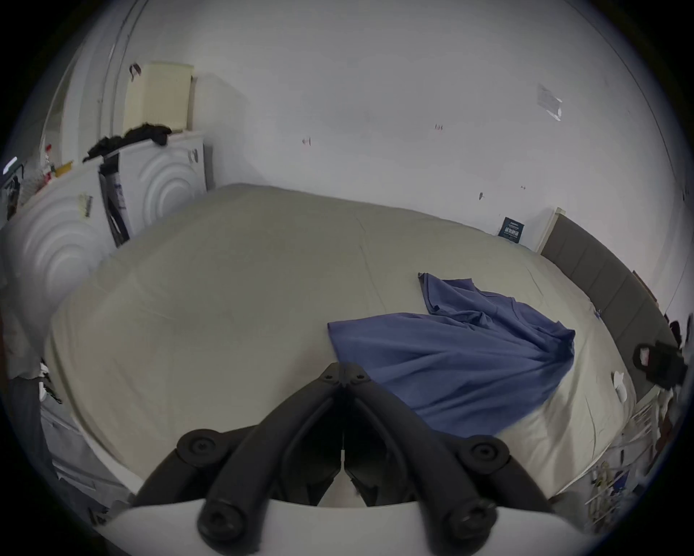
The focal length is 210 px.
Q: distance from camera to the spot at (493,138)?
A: 0.690m
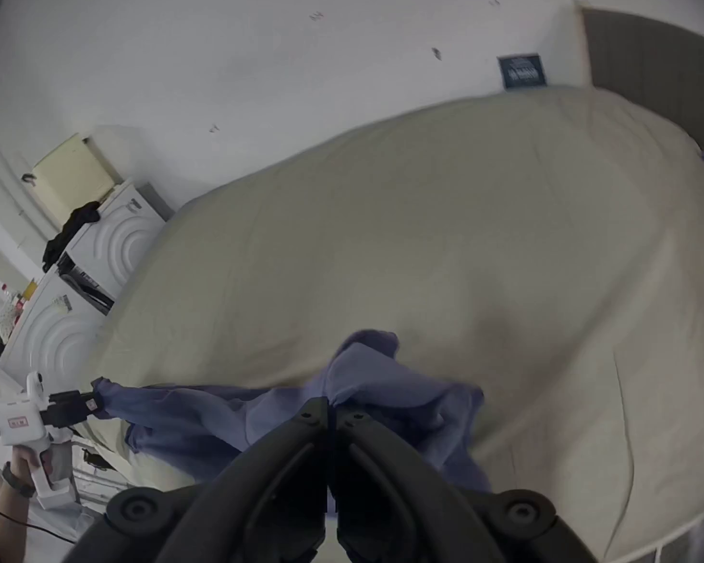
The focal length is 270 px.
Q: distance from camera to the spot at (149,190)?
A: 1.294m
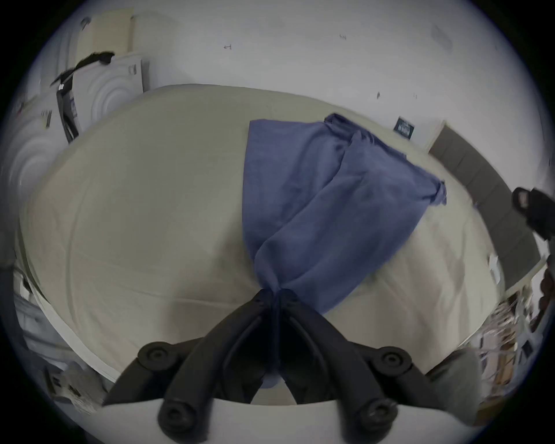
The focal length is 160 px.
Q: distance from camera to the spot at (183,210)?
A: 0.156m
